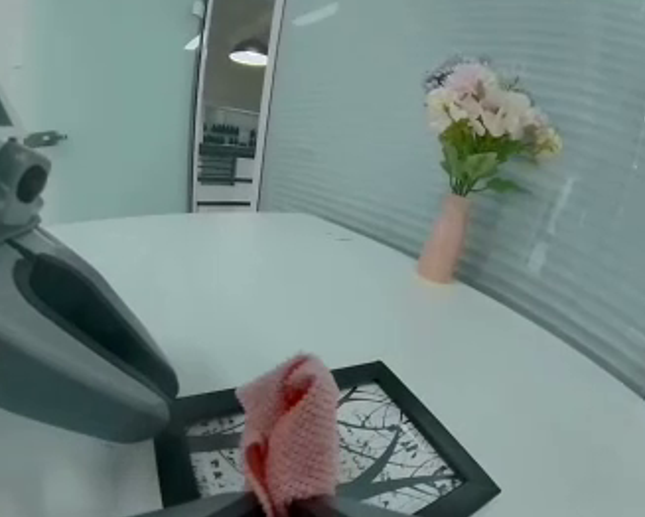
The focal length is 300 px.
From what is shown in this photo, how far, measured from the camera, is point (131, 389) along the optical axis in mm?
87

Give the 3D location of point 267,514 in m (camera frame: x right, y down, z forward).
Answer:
(-0.017, 0.084, 0.074)

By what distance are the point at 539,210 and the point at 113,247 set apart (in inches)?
23.65

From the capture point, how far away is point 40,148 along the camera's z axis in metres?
1.127

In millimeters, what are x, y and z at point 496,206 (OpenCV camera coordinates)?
(272, -92, 462)

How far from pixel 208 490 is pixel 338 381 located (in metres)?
0.100

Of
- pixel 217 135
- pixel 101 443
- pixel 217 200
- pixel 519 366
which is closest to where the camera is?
pixel 101 443

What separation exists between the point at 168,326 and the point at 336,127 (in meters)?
0.656

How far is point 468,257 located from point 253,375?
442 millimetres

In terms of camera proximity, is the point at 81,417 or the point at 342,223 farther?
the point at 342,223

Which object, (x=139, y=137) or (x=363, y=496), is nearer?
(x=363, y=496)

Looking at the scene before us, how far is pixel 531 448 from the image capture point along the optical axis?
0.522 ft

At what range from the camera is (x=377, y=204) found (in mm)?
648

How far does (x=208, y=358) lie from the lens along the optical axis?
0.605ft

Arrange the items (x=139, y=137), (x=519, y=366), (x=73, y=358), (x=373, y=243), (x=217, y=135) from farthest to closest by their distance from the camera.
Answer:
(x=217, y=135), (x=139, y=137), (x=373, y=243), (x=519, y=366), (x=73, y=358)

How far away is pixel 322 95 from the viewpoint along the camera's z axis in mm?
757

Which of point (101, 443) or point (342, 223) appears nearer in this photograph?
point (101, 443)

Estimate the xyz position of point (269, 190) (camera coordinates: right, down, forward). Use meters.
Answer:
(-0.167, -0.223, 0.979)

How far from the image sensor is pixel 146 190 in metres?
1.542

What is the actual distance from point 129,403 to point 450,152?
428 millimetres

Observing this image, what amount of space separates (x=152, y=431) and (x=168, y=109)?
183.0 centimetres

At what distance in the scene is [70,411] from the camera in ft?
0.237

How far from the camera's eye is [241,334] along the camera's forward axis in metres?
0.219
